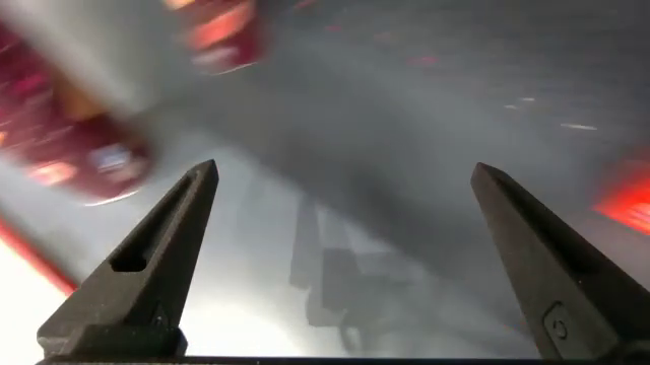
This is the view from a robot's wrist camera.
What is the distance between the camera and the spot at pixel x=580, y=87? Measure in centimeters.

30.2 cm

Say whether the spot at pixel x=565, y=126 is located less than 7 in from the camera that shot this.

No

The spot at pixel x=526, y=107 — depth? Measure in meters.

0.316 m

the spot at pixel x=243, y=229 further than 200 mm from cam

Yes

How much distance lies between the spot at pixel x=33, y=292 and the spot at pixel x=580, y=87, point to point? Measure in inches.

19.0 in

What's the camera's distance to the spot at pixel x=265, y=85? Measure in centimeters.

32.7 cm

